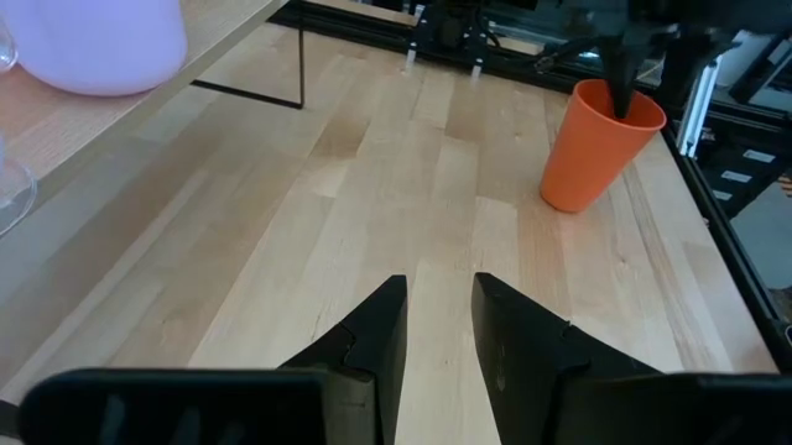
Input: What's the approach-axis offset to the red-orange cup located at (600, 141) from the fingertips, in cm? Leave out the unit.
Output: 27.4
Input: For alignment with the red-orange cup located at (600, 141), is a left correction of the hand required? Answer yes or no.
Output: No.
